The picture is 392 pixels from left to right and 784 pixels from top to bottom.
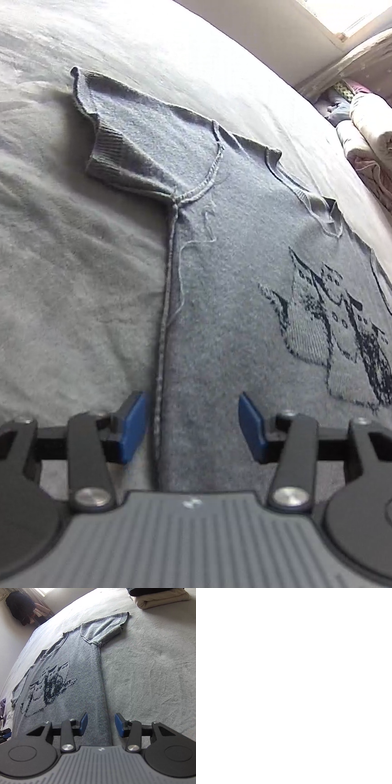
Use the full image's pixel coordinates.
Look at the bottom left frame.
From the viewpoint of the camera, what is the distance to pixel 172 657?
0.490ft

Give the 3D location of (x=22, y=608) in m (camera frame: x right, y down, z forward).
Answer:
(-1.545, -1.591, 1.469)

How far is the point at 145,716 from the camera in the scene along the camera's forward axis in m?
0.133

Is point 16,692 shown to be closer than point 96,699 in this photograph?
No

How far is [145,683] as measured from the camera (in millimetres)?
156

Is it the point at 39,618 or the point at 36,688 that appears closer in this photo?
the point at 36,688

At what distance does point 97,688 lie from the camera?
19.6cm

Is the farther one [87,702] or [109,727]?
[87,702]

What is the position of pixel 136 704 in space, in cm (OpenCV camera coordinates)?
(5.4, 2.6, 14.9)

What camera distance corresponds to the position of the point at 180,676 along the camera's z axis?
12.9cm

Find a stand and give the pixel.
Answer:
(4, 720)

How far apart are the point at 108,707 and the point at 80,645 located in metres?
0.220

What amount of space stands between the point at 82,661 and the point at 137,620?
0.593 feet

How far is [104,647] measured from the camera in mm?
250

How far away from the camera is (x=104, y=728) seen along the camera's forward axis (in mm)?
150

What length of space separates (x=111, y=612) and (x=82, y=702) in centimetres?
33.5

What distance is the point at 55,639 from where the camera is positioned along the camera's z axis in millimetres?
508

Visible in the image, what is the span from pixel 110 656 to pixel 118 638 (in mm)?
58
